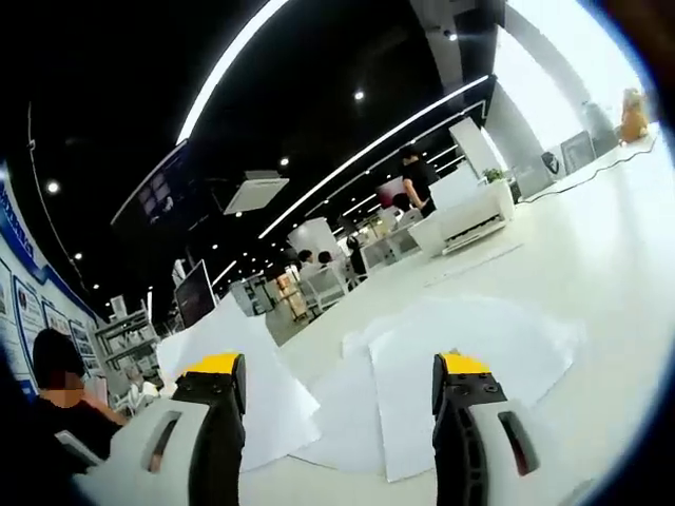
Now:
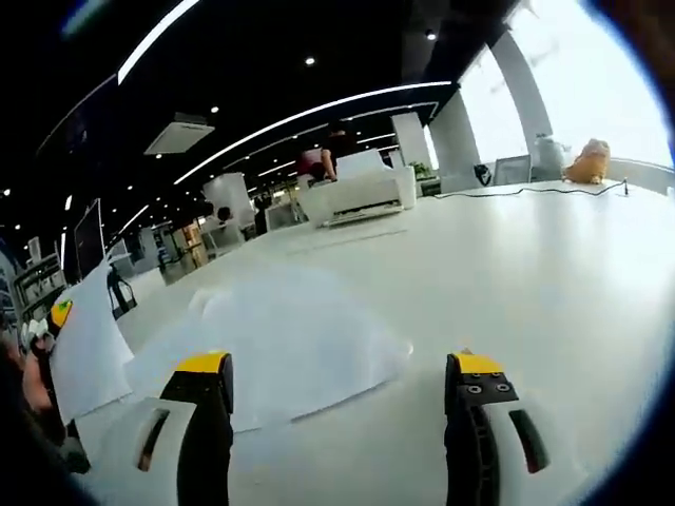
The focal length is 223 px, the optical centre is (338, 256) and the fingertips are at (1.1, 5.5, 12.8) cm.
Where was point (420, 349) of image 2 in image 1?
[588, 332]
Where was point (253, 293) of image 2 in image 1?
[419, 329]
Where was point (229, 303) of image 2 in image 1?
[395, 342]
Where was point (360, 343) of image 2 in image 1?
[548, 342]
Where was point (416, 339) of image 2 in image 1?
[588, 324]
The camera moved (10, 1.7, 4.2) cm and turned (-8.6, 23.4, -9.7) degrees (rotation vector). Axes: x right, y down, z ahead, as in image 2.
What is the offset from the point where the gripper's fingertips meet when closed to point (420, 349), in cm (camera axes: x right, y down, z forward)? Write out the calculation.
In image 1: (588, 332)
Lens distortion: too large to triangulate
Estimated depth ≈ 13.6 cm
Right of the camera ≈ 5.6 cm
Down from the camera ≈ 6.4 cm
Offset = (right, down, depth) - fingertips = (5.6, 6.4, 13.6) - (1.1, 5.5, 12.8) = (4.5, 0.9, 0.8) cm
Would closing now pinch that exact spot? maybe
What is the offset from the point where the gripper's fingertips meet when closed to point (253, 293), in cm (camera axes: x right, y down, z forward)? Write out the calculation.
In image 1: (419, 329)
Lens distortion: too large to triangulate
Estimated depth ≈ 32.5 cm
Right of the camera ≈ -13.1 cm
Down from the camera ≈ 5.8 cm
Offset = (right, down, depth) - fingertips = (-13.1, 5.8, 32.5) - (1.1, 5.5, 12.8) = (-14.2, 0.3, 19.7) cm
Would closing now pinch that exact spot? no
